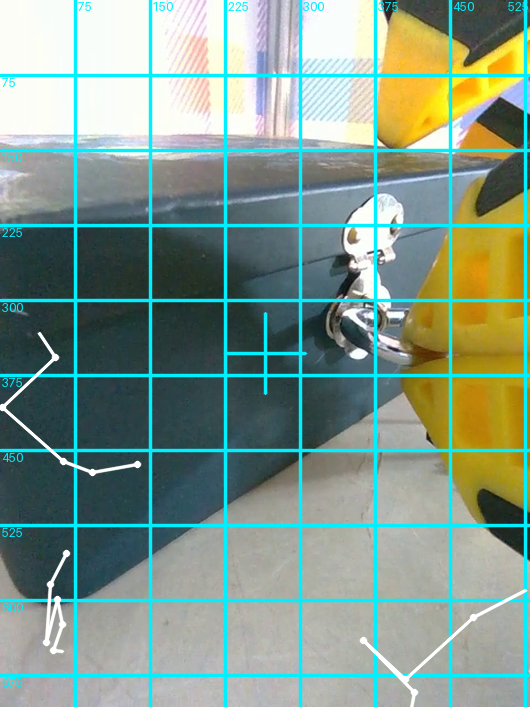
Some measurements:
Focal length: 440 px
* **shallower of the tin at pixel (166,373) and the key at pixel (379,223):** tin
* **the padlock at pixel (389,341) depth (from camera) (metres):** 0.09
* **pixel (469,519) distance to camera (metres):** 0.11
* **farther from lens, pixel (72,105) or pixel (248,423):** pixel (72,105)
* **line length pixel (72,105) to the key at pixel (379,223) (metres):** 0.45
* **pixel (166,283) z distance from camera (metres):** 0.07
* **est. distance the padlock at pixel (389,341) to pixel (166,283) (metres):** 0.05
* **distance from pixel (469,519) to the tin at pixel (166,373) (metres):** 0.08
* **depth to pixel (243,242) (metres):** 0.08
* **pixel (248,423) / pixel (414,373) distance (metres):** 0.04
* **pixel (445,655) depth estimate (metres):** 0.08
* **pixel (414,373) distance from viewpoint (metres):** 0.08
